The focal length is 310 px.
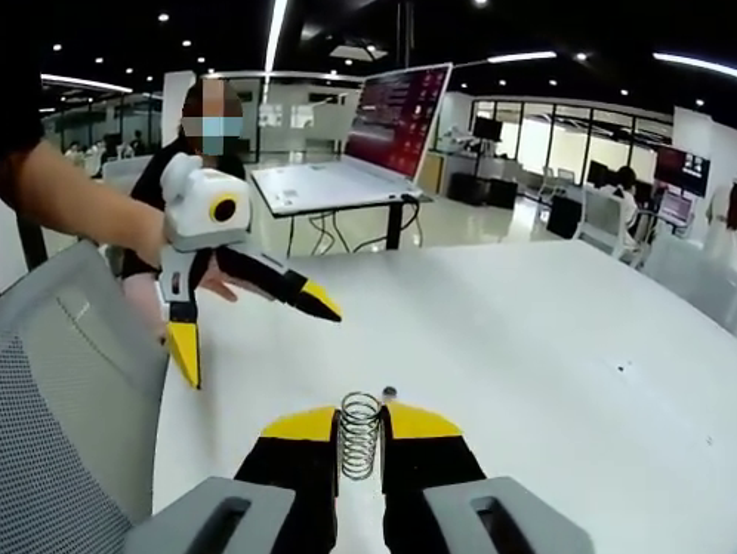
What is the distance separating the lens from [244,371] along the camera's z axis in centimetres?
32.4

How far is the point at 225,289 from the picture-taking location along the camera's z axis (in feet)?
1.104

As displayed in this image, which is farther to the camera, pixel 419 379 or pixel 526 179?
pixel 526 179

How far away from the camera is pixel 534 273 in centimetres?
65.0

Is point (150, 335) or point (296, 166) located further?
point (296, 166)

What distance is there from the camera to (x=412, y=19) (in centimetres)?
53.0

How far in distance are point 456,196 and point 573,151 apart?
99.32 inches

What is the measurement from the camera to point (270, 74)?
4699 millimetres

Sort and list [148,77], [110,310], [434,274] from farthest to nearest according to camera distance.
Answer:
1. [148,77]
2. [434,274]
3. [110,310]

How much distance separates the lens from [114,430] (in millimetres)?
187

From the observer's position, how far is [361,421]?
11.4 centimetres

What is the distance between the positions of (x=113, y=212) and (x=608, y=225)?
8.845 ft

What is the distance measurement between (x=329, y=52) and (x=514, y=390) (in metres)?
5.865

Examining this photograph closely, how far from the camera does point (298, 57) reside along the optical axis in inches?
181.69

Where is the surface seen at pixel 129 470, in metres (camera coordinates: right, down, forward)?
(-0.206, 0.174, 0.175)

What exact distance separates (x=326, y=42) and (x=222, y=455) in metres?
5.579

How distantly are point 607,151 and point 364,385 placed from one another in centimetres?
603.9

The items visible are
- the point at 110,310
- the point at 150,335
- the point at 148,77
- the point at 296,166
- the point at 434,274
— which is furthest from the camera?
the point at 148,77

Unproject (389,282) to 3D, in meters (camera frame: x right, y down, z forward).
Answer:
(0.038, 0.009, 0.557)

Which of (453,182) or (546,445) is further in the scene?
(453,182)

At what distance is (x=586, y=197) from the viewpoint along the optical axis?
6.793 feet

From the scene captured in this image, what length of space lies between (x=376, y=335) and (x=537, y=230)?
4.495 meters

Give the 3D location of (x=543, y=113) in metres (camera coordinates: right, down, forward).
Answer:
(3.381, -3.059, 4.698)
